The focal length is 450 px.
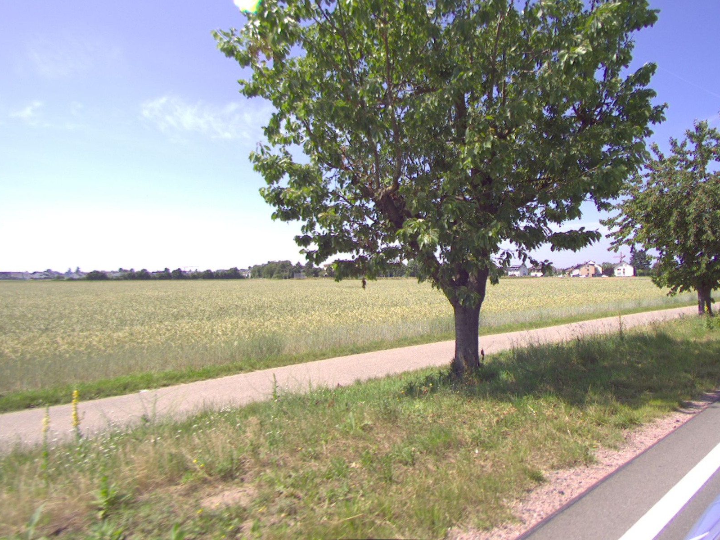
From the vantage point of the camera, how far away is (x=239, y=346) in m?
12.5

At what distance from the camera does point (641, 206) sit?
1776 cm

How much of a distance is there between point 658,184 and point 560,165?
1262 centimetres

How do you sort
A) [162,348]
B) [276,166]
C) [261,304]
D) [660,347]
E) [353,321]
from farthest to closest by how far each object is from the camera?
[261,304] → [353,321] → [162,348] → [660,347] → [276,166]

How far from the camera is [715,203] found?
1536 cm

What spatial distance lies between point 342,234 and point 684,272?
16.2 m

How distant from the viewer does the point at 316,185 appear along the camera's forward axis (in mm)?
6615

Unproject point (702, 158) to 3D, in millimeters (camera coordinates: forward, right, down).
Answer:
(17093, 13616, -4266)

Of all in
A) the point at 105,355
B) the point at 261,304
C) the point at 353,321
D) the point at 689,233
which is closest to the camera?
the point at 105,355

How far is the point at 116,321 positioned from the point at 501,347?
12.5 m

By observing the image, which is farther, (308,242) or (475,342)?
(475,342)

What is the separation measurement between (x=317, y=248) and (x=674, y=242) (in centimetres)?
1697

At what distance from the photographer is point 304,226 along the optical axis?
25.0 ft

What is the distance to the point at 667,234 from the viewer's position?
59.4 ft

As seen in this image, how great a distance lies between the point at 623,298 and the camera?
2720 cm

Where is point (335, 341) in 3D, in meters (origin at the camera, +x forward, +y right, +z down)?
(14.54, -0.81, 2.23)

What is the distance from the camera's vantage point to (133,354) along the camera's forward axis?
11498mm

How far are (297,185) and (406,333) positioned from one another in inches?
398

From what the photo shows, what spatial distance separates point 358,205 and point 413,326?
1050cm

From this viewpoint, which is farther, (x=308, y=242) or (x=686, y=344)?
(x=686, y=344)

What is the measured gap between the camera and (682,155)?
1686 cm

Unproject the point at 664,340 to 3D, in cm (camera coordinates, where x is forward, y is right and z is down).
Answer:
(941, 660, 148)

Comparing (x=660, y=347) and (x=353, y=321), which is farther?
(x=353, y=321)
